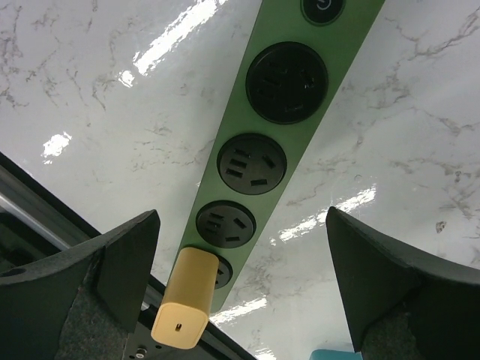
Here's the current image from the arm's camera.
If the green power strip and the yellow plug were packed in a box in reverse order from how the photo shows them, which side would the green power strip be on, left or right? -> left
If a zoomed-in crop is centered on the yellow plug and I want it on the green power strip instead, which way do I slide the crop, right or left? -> right
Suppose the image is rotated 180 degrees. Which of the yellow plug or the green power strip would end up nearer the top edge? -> the yellow plug
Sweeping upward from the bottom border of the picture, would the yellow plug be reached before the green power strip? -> yes
